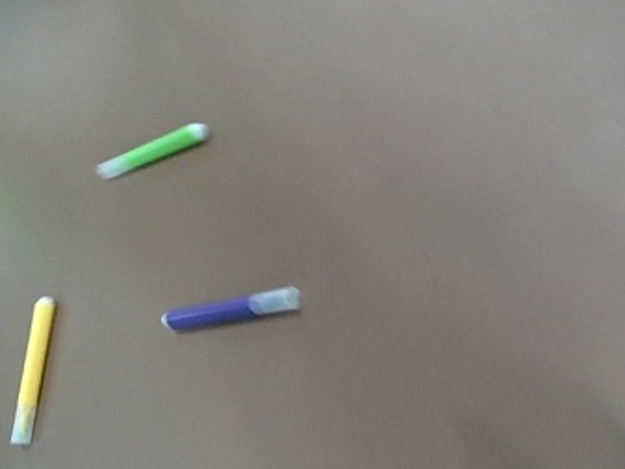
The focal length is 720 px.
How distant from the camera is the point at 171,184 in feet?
2.119

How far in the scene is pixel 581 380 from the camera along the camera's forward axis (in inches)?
14.26

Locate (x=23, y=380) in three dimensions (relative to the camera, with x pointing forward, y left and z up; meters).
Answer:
(0.687, 0.257, -0.133)

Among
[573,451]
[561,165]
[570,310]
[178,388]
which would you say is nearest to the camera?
[573,451]

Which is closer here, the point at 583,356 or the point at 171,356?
the point at 583,356

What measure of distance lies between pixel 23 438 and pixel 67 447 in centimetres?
6.1

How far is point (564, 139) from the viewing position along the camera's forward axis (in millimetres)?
408

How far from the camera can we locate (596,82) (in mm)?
405

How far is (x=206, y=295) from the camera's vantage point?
1.886ft

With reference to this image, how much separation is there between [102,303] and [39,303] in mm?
83

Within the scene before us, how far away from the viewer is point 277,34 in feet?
2.005

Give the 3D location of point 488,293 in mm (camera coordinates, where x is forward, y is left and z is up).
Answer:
(414, -104, -35)

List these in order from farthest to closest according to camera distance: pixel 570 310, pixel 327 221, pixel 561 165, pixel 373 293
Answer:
pixel 327 221, pixel 373 293, pixel 561 165, pixel 570 310

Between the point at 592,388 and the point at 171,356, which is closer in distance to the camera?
the point at 592,388

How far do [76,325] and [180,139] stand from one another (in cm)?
19.3

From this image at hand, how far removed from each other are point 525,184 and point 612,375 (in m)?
0.125

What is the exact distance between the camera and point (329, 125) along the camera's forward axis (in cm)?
54.0

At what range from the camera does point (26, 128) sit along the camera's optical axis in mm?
848

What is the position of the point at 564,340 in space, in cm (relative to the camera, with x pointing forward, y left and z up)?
(37.5, -13.7, -5.8)

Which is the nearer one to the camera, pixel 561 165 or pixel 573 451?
pixel 573 451

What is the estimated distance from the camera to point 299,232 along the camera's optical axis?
529 millimetres

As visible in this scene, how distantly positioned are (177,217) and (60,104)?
0.890 ft
